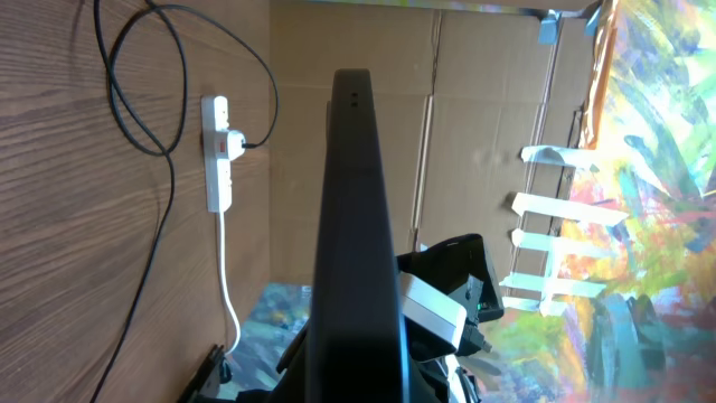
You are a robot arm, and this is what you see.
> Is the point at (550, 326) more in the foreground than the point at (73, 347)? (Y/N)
N.
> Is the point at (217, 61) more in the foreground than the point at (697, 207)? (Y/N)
Y.
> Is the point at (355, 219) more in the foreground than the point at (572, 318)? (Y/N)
Y.
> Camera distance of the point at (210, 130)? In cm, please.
62.0 cm.
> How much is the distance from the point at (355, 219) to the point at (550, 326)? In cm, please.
131.3 cm.
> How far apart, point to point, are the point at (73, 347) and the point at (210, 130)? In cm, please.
37.2 cm.
